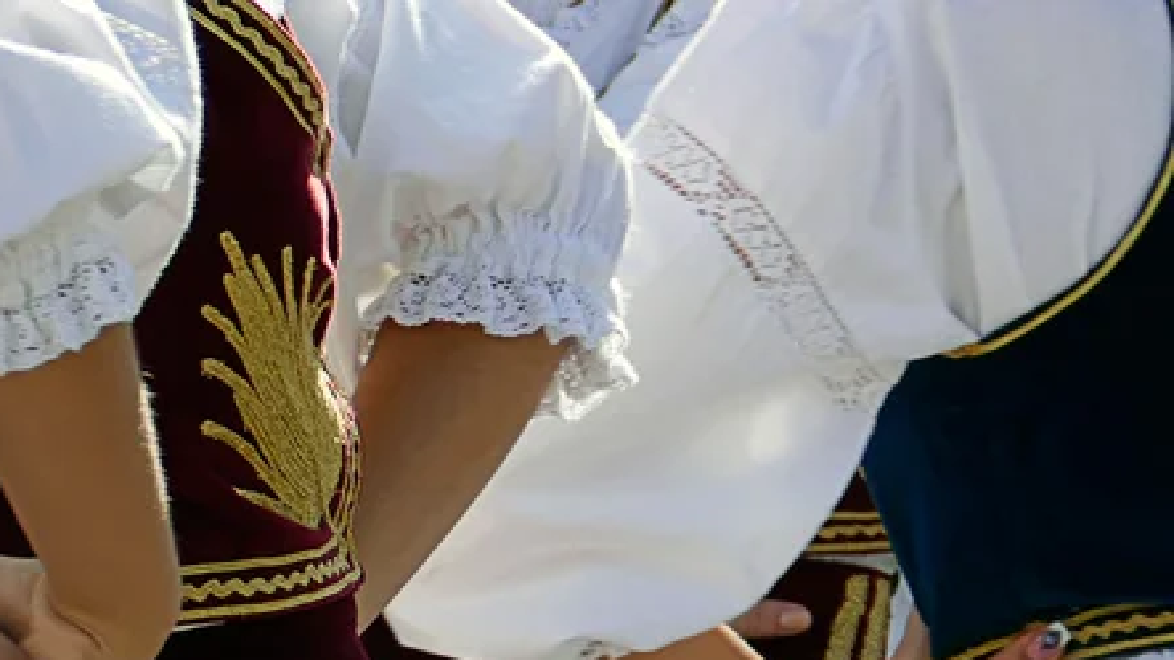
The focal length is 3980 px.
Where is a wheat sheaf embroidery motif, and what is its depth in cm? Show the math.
Position in the image: (279, 385)
Edges: (231, 234), (303, 526)
Span in pixels = sqrt((303 - 231)**2 + (526 - 234)**2) = 301 px
Real span ~ 11.6 cm
Distance from the camera = focal length * real span / span in pixels = 3980 * 11.6 / 301 = 153.4 cm
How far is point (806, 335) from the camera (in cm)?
181.1
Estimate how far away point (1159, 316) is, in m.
1.662
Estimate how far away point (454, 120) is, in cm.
164.0
